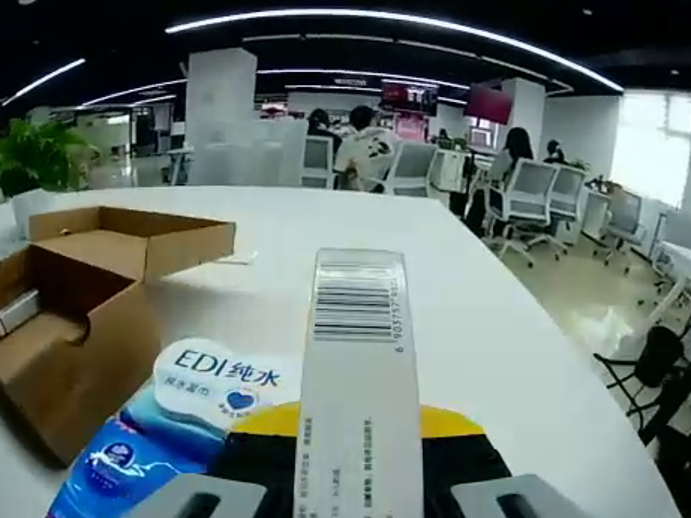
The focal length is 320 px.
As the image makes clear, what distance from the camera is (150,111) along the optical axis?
14.557 feet

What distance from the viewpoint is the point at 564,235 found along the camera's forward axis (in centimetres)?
337.3

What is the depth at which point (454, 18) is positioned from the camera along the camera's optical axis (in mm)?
2997

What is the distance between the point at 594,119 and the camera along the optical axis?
135.70 inches

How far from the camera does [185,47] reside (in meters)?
3.842

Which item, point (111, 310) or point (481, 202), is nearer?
point (111, 310)

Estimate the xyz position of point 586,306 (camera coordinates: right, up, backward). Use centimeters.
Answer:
(198.8, -37.6, -203.2)

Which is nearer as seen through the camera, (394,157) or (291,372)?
(291,372)

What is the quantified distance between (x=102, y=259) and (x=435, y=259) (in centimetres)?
51.2

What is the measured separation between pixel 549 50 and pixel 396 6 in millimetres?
2276

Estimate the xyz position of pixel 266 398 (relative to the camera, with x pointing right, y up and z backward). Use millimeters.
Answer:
(-46, -81, -166)

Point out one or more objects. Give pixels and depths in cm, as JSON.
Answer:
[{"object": "barcode", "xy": [352, 306], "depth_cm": 8.6}, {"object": "white desk", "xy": [441, 318], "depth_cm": 38.3}]

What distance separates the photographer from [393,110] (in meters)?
3.211

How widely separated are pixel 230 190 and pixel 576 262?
353.5cm

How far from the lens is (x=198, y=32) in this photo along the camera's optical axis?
3422mm

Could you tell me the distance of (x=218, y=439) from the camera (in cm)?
14.1

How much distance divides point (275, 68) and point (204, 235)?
5.614m

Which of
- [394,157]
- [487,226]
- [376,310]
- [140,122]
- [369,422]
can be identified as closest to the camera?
[369,422]
